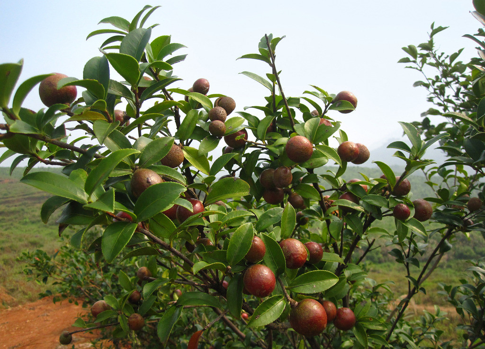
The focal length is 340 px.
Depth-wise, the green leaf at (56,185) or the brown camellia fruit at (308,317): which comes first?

the green leaf

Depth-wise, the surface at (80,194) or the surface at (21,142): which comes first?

the surface at (80,194)

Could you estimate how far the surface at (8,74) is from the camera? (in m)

roughly 0.273 m

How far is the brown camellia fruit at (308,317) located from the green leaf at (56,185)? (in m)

roughly 0.270 m

